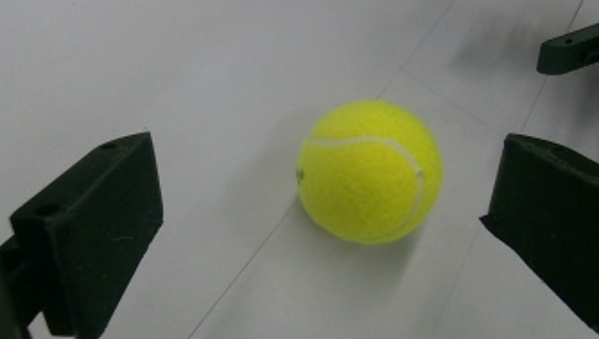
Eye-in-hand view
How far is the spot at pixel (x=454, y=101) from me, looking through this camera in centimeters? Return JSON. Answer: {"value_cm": 27.0}
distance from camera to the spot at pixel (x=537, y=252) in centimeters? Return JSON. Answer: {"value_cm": 8.2}
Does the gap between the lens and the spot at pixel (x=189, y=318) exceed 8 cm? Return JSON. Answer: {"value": true}
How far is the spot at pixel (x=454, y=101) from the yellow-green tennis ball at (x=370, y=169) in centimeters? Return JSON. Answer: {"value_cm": 14.9}
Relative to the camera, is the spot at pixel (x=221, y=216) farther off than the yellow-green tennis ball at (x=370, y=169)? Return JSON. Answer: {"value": true}
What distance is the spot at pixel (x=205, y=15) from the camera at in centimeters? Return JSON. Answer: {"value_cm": 26.3}
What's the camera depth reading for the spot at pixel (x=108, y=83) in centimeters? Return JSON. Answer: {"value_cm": 22.1}
